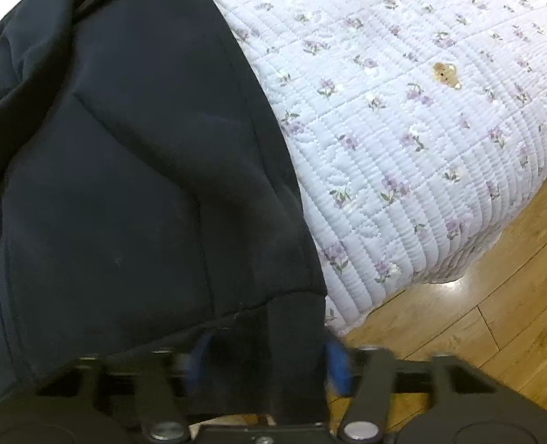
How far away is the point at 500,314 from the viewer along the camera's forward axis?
0.822 metres

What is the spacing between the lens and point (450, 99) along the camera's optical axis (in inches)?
7.44

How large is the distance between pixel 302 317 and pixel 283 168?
89 millimetres

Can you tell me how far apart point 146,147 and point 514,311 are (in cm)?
109.2

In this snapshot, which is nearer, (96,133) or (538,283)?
(96,133)

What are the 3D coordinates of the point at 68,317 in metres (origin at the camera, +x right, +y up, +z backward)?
(-0.138, -0.061, -0.184)

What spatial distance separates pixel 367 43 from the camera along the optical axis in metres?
0.208

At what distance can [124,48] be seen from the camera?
0.779ft

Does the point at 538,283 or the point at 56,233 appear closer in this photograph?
the point at 56,233

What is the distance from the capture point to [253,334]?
14.4 cm

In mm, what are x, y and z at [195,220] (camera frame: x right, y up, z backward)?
(-46, 1, -192)

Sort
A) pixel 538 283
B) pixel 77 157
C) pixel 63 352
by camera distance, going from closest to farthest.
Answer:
pixel 63 352 < pixel 77 157 < pixel 538 283

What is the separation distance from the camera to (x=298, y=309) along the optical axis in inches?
5.52

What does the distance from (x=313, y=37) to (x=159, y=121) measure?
0.412 feet

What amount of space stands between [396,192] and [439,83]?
9.0 cm

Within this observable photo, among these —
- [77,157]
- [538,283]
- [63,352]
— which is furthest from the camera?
[538,283]

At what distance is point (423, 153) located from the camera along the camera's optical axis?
0.606 feet

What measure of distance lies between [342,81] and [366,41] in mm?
44

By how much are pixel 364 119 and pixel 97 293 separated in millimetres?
201

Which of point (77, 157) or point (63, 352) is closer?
point (63, 352)

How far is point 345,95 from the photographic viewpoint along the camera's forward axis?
19.9 cm

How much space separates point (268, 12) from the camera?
0.756 feet

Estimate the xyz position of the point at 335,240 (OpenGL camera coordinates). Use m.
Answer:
(0.035, -0.010, -0.185)
